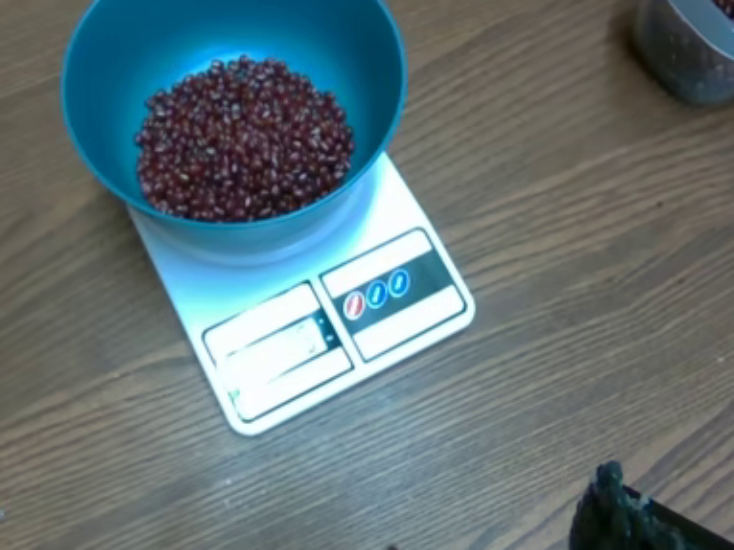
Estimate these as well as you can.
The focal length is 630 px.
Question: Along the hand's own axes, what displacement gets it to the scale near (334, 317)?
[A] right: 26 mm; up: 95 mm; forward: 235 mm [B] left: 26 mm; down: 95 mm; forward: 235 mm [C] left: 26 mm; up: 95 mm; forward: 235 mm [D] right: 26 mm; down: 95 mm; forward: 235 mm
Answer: D

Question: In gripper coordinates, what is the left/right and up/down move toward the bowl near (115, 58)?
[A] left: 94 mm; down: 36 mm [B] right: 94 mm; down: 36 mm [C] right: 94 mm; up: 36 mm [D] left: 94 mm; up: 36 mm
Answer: D

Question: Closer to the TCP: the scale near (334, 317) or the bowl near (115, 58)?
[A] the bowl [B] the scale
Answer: B

